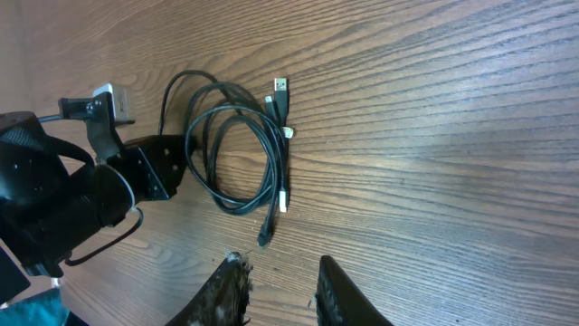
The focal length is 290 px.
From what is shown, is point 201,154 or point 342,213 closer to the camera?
point 342,213

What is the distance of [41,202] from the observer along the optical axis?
0.237m

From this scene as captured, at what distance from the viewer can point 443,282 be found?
24.8 cm

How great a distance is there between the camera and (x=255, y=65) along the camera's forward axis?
1.086 ft

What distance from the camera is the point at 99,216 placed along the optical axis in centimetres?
27.4

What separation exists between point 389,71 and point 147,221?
446mm

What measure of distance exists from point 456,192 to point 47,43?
0.833 m

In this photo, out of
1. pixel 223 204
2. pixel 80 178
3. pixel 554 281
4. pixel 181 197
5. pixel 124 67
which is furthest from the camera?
pixel 124 67

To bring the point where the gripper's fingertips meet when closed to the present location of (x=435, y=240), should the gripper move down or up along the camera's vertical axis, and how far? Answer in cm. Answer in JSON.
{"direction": "down", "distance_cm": 3.2}

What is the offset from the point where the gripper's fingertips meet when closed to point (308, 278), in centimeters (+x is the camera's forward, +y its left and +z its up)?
(23.1, -2.4, -9.5)

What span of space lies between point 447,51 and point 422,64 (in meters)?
0.020

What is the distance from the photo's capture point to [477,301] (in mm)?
236

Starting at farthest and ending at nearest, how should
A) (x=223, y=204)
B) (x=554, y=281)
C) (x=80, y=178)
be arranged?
(x=223, y=204)
(x=80, y=178)
(x=554, y=281)

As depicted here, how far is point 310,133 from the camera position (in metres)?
0.302

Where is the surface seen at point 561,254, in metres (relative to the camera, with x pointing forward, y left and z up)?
(0.203, -0.191, -0.065)

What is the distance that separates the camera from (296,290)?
33.8 cm

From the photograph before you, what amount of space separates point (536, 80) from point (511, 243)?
11.9 centimetres

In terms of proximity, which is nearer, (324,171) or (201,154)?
(324,171)

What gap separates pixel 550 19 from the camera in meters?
0.192

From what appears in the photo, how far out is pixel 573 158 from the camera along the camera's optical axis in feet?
0.637

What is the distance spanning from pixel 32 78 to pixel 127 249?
1.701 feet

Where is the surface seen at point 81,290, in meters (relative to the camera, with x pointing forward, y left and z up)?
(0.702, 0.495, -0.311)

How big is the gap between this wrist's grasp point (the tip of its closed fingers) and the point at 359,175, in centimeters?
19.8

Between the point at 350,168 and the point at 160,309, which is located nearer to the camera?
the point at 350,168

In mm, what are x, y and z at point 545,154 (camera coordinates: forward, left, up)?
(202, -179, 5)

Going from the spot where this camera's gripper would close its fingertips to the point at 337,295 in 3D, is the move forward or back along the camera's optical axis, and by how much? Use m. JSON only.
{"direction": "back", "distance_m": 0.027}

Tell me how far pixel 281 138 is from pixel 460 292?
212mm
